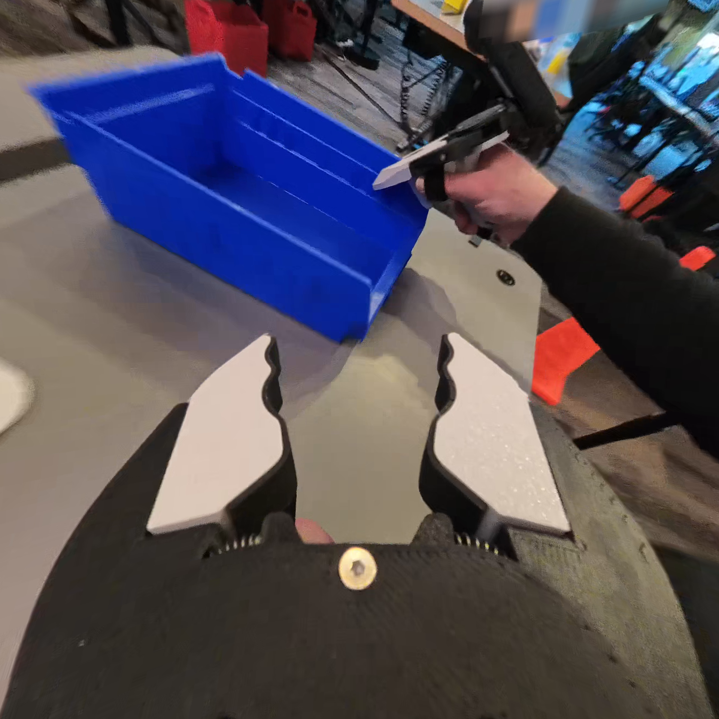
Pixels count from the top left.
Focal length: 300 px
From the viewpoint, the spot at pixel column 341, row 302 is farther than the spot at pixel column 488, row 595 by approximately 20.9 centimetres.
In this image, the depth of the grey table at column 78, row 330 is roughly 23.9 centimetres.
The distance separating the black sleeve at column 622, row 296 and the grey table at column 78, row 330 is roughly 47.8 centimetres.
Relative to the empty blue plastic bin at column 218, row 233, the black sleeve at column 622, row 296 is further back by 4.0 centimetres.
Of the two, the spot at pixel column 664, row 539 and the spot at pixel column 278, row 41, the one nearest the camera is the spot at pixel column 664, row 539.
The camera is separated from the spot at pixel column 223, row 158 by 40.5 centimetres.
